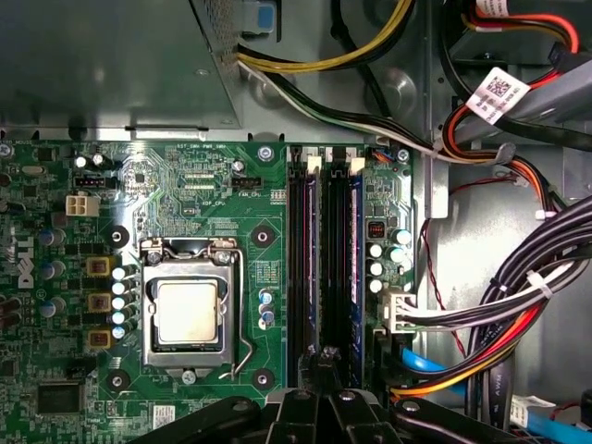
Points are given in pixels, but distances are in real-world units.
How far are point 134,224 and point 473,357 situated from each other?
17.0 cm

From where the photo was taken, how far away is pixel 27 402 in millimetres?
187

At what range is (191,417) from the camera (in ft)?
0.316

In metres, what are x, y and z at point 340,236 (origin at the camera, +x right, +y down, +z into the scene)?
(0.023, 0.005, 0.185)

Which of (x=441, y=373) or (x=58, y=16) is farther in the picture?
(x=441, y=373)

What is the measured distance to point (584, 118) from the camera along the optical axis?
131mm

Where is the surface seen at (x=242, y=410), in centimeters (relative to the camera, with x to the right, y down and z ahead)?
(-1.4, 5.1, 10.1)

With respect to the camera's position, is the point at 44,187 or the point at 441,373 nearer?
the point at 441,373

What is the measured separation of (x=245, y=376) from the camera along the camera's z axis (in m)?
0.193

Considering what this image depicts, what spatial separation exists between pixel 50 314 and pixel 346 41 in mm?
212

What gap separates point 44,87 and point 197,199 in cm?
7.9

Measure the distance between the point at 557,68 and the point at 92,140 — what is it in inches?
8.10

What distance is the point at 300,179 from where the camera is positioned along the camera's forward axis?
7.45 inches

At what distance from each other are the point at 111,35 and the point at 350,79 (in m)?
0.137

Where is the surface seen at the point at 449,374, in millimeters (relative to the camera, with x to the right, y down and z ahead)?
(64, 61, 151)

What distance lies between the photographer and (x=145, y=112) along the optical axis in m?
0.171

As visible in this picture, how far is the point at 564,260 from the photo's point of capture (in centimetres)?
14.2

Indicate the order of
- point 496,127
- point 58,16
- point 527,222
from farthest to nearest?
point 527,222
point 496,127
point 58,16

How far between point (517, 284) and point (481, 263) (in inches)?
2.70

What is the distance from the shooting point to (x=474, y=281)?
8.49 inches

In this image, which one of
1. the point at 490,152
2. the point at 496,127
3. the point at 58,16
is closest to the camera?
the point at 58,16

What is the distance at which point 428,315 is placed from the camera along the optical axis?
161mm

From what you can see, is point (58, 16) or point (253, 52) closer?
point (58, 16)
